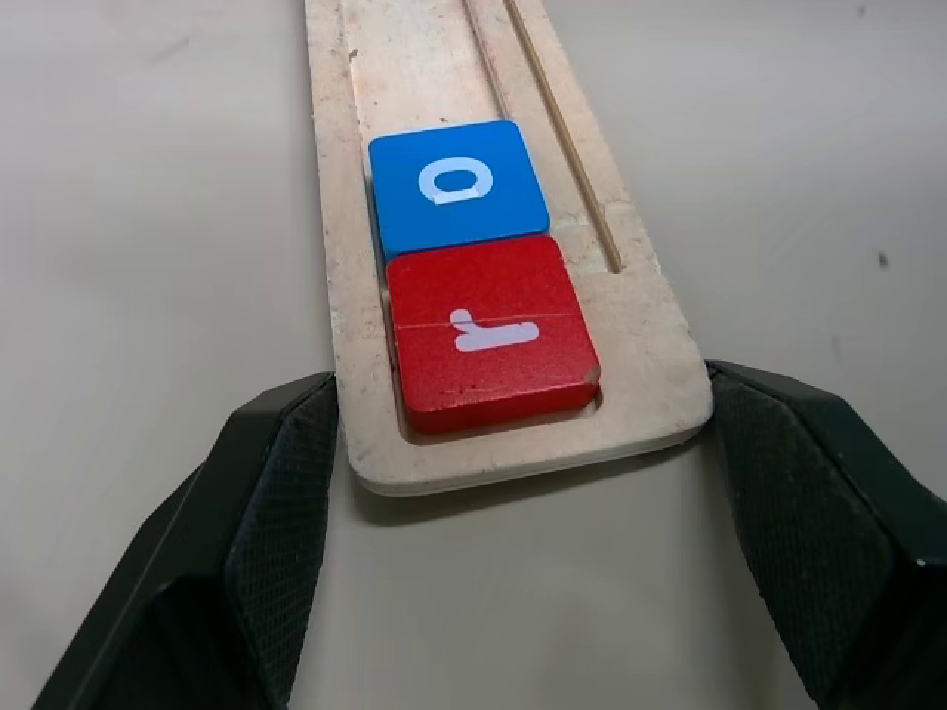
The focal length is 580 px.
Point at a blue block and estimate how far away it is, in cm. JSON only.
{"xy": [455, 185], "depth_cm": 11.2}
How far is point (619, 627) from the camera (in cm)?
8.8
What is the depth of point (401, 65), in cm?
14.6
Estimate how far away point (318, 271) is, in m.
0.124
